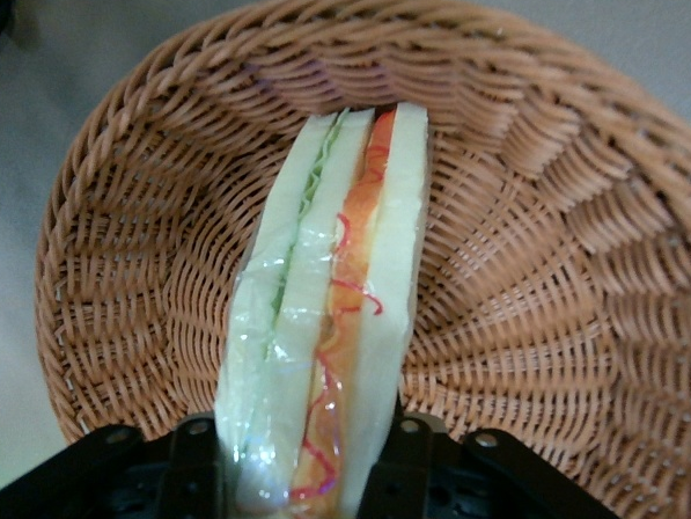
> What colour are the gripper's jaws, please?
Black
> Of the spot at pixel column 133, row 42 and the basket @ column 538, row 250, which one is farther from the camera?
spot at pixel column 133, row 42
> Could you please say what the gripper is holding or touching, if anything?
A sandwich in clear wrapping
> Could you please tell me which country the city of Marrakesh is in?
Marrakesh is in Morocco.
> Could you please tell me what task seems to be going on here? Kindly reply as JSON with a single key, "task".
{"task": "putting a wrapped sandwich into a basket or taking it out"}
